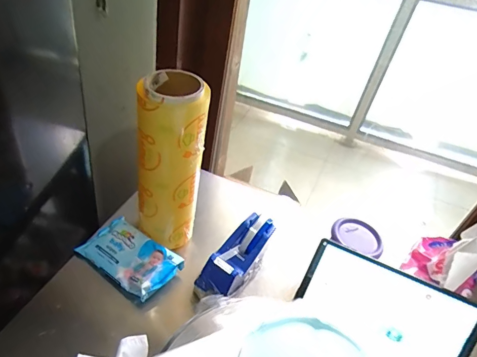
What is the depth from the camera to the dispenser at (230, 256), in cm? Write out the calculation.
Opposite edges: (273, 221), (199, 299)
Physical size parallel to the image plane ≈ 18.2 cm
Size in pixels = √((273 − 199)² + (299 − 221)²) = 108 px
Focal length ≈ 380 px
Depth = focal length × physical size / size in pixels = 380 × 18.2 / 108 = 64.0 cm
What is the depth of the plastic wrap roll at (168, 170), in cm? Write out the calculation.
Opposite edges: (173, 68), (173, 250)
Physical size parallel to the image plane ≈ 30.9 cm
Size in pixels = 250 − 68 = 182 px
Depth = focal length × physical size / size in pixels = 380 × 30.9 / 182 = 64.5 cm
